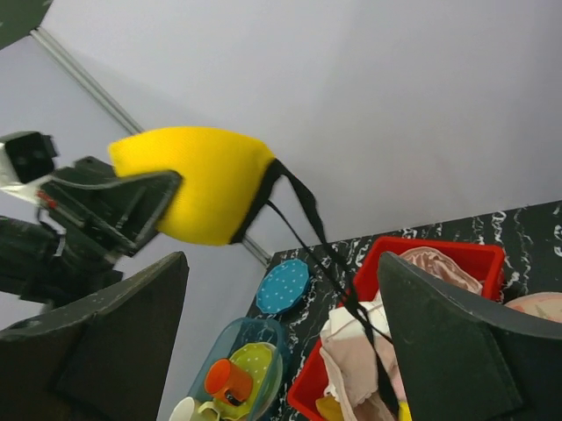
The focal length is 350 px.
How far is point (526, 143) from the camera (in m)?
0.66
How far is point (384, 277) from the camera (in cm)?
13.9
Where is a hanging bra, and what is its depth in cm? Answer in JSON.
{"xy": [198, 183], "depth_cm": 29.0}
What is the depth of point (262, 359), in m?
0.89
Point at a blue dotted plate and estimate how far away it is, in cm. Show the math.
Pixel: (283, 284)
Endpoints: (260, 310), (306, 264)
Apparent span = sqrt((306 - 260)^2 + (310 - 264)^2) = 65 px
Physical span: about 19.7 cm
Depth = focal length * physical span / apparent span = 350 * 19.7 / 65 = 106.1 cm
